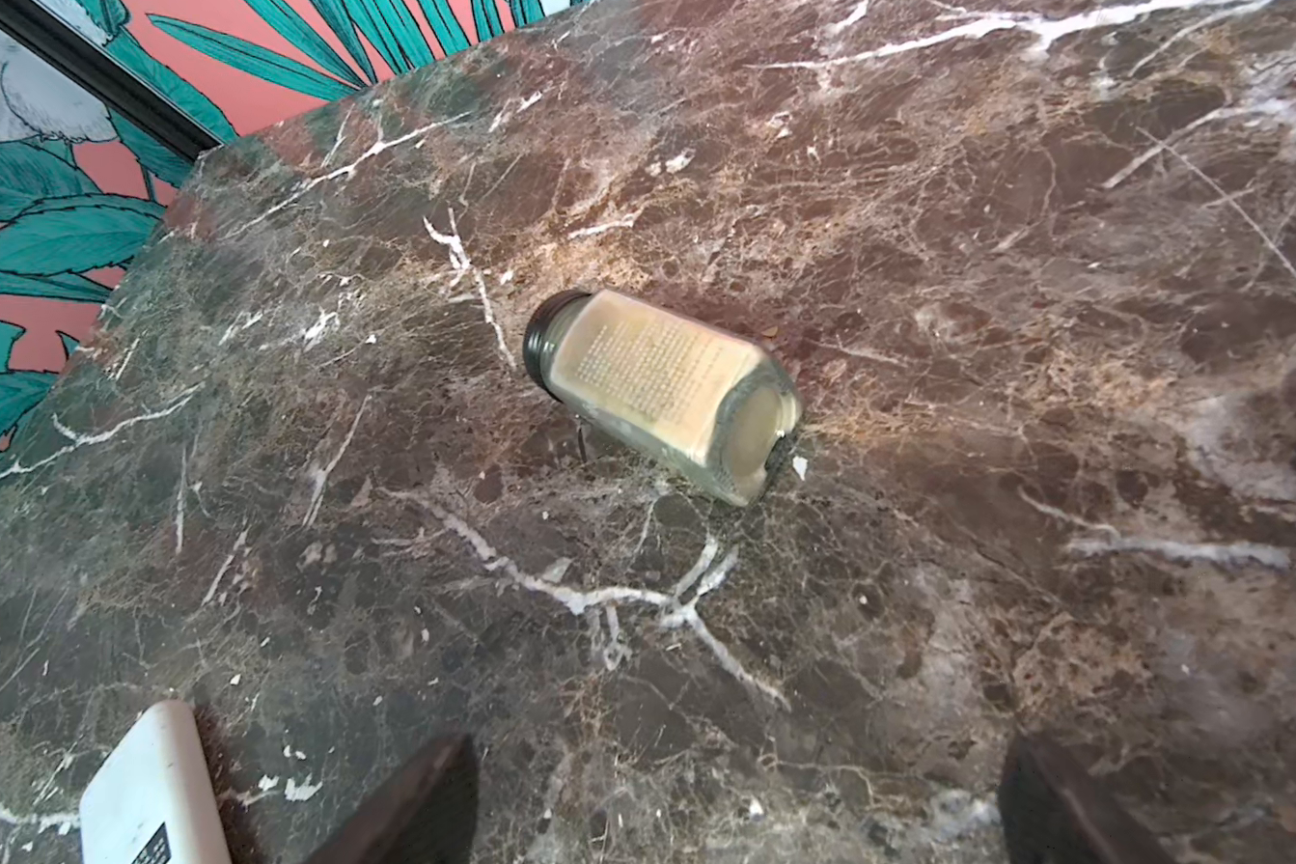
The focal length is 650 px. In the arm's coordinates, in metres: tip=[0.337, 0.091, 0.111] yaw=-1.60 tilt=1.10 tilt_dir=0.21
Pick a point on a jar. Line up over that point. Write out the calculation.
Jar: pixel (660, 394)
Going straight down, the gripper lands at: (887, 806)
Error right in the picture ≈ -0.046 m
Error up in the picture ≈ 0.105 m
Picture right, in the arm's axes = (cos(yaw), sin(yaw)) = (cos(-1.60), sin(-1.60)) = (-0.029, -1.000)
Picture up, in the arm's axes = (-sin(yaw), cos(yaw)) = (1.000, -0.029)
Move = error right * picture right + error up * picture up = -0.046 * (-0.029, -1.000) + 0.105 * (1.000, -0.029) = (0.106, 0.043) m
Target = tip + move = (0.337, 0.091) + (0.106, 0.043) = (0.443, 0.134) m
Distance to move = sqrt(0.106^2 + 0.043^2) = 0.114 m
Already lined up (within 0.02 m)? 0.114 >= 0.02, so no
